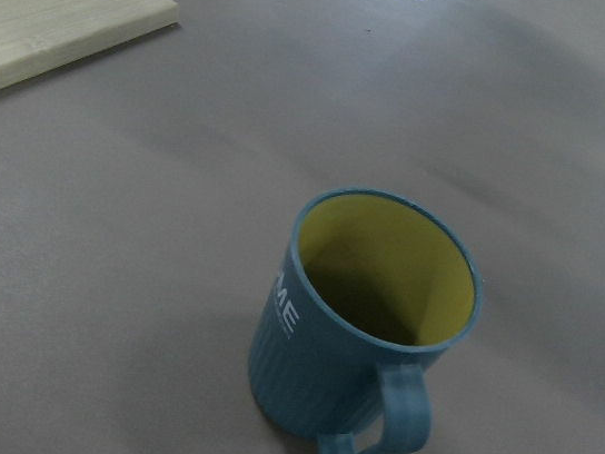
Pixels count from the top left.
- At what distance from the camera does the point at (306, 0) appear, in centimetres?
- 59.4 cm.
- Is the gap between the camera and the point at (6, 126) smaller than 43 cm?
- Yes.
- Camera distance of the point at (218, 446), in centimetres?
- 23.1 cm.
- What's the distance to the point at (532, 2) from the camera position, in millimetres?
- 860 mm.
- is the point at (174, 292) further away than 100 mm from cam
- Yes.
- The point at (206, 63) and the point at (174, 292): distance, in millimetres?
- 238 mm.
